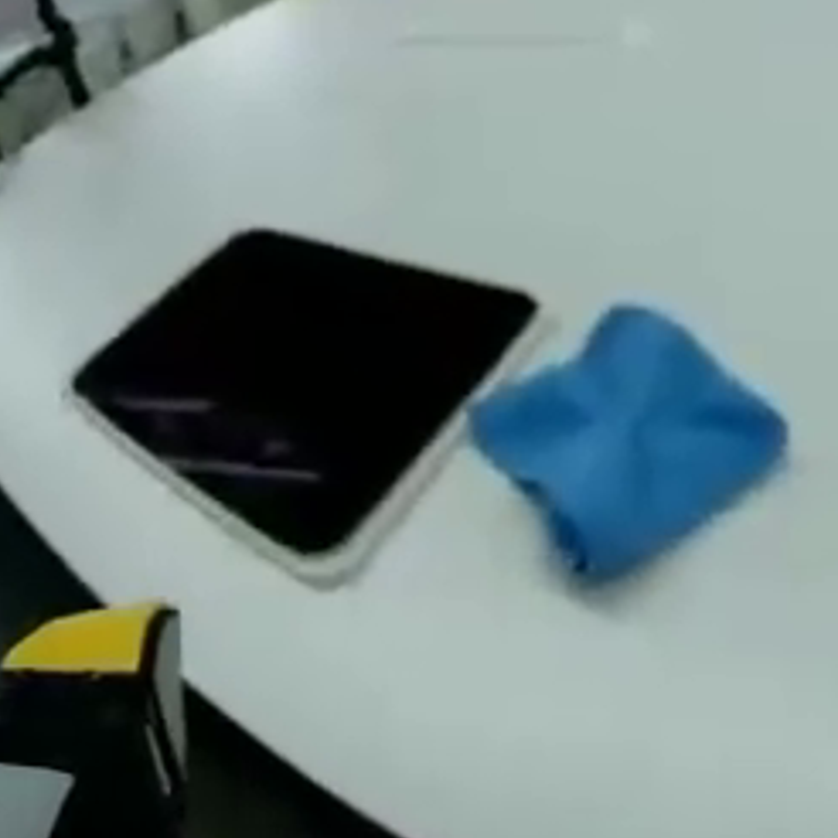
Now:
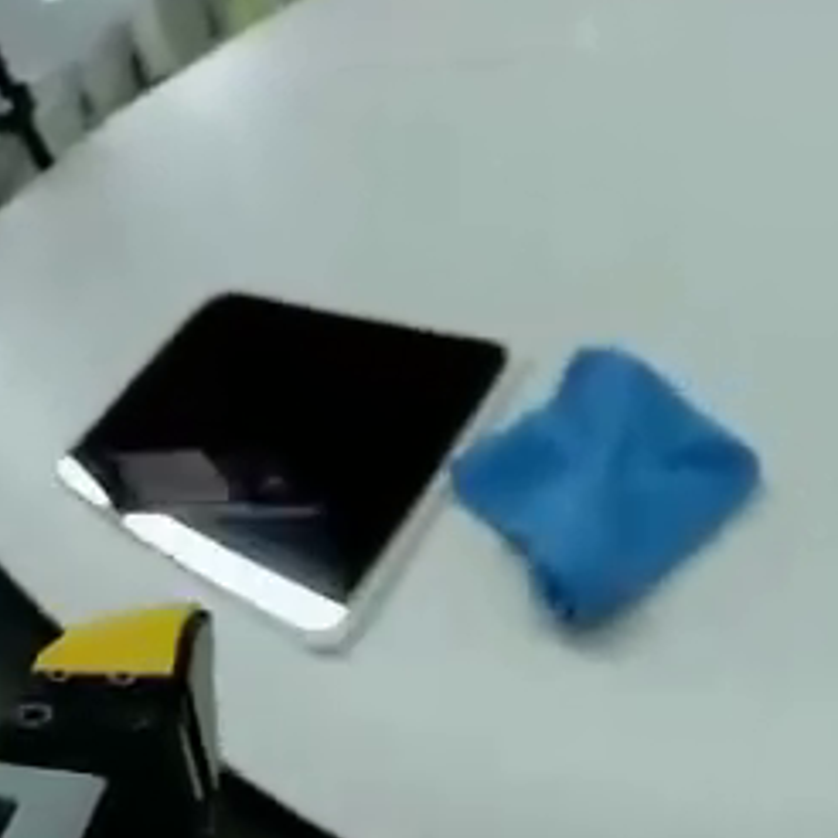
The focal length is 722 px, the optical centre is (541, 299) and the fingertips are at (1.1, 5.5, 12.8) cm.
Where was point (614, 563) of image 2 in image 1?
[632, 520]
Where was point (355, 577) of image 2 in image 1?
[359, 513]
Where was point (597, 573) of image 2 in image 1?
[614, 528]
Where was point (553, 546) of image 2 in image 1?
[569, 497]
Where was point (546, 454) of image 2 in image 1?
[569, 409]
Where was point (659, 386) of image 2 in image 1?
[689, 347]
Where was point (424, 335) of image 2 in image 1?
[453, 281]
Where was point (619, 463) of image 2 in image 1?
[644, 424]
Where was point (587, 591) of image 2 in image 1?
[602, 545]
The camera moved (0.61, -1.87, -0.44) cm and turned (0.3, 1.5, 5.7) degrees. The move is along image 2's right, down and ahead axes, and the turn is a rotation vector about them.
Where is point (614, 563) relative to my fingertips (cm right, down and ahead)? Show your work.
Match in image 1: (632, 520)
Lens distortion: too large to triangulate
Estimated depth ~ 21.9 cm
Right of the camera ~ 2.3 cm
Down from the camera ~ 8.5 cm
Offset = (right, down, depth) - fingertips = (2.3, 8.5, 21.9) - (1.1, 5.5, 12.8) = (1.2, 3.0, 9.1) cm
Between the fingers? no
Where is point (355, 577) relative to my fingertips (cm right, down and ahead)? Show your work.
Match in image 1: (359, 513)
Lens distortion: too large to triangulate
Estimated depth ~ 25.3 cm
Right of the camera ~ -7.0 cm
Down from the camera ~ 10.6 cm
Offset = (right, down, depth) - fingertips = (-7.0, 10.6, 25.3) - (1.1, 5.5, 12.8) = (-8.1, 5.1, 12.5) cm
Between the fingers? no
